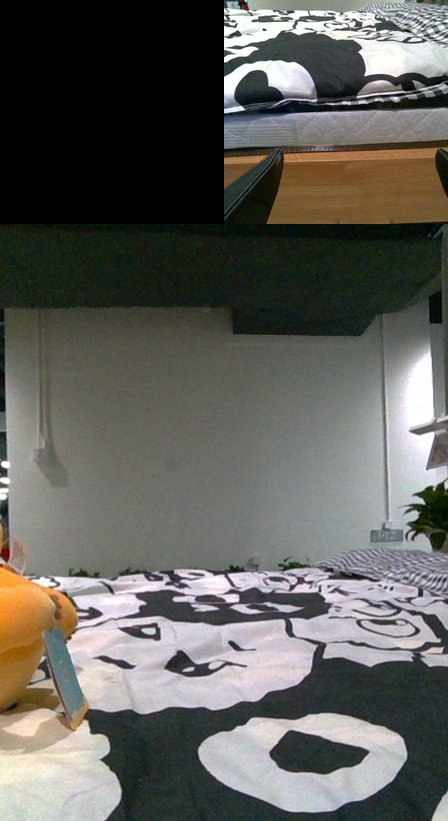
- Depth to the duvet at <311, 61>, please.
- 23.3cm
- Determine whether the quilted white mattress at <334, 131> or the black-and-white checked blanket at <445, 28> is closer to the camera.
- the quilted white mattress
- Estimate the distance between the camera and point <404, 191>.
- 27.5cm
- Depth reading at point <388, 111>?
- 23.5cm
- Is it more than 40cm from the camera to point <326, 128>? Reply YES or NO.
- NO
- Range to point <404, 28>?
- 51.3cm
- Point <269, 87> further away than point <252, 209>? Reply YES or NO.
- YES
